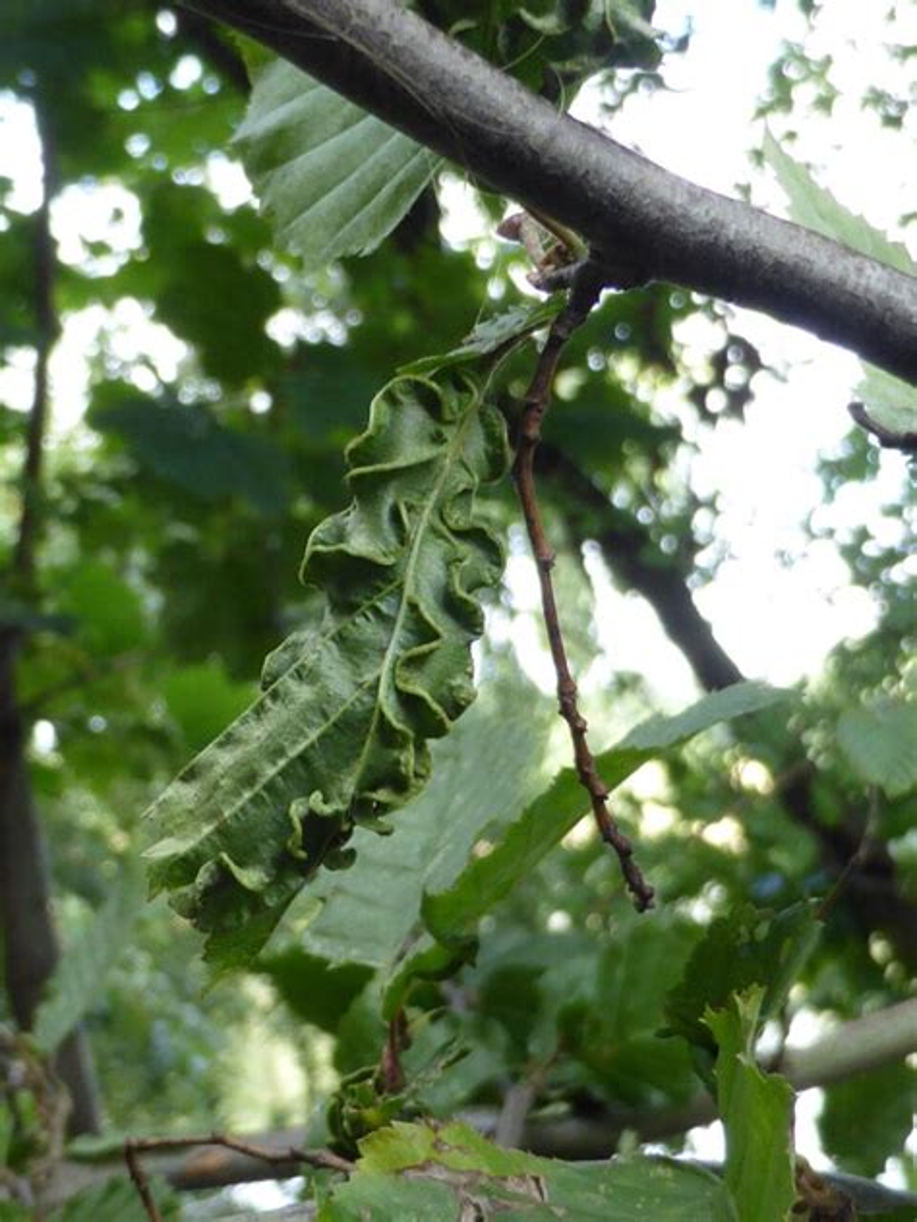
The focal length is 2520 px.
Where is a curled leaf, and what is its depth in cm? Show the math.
Location: (345, 673)
Edge pixels: (211, 958), (478, 389)
Apparent span = √((478 − 211)² + (958 − 389)²) = 629 px
Actual span ≈ 8.7 cm
Depth = focal length × actual span ÷ apparent span = 2520 × 8.7 ÷ 629 = 34.9 cm
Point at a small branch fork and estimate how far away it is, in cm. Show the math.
Location: (542, 557)
Edge pixels: (577, 273), (641, 911)
Apparent span = √((641 − 577)² + (911 − 273)²) = 641 px
Actual span ≈ 9.1 cm
Depth = focal length × actual span ÷ apparent span = 2520 × 9.1 ÷ 641 = 35.8 cm
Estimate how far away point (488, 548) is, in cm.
36.6
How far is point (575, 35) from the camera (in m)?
0.371
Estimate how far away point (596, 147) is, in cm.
33.7
